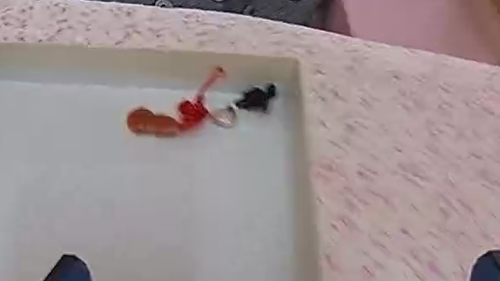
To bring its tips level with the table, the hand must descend 12.1 cm.
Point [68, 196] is 0.0 cm above the table.
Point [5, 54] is 2.6 cm above the table.
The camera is 23.8 cm above the table.
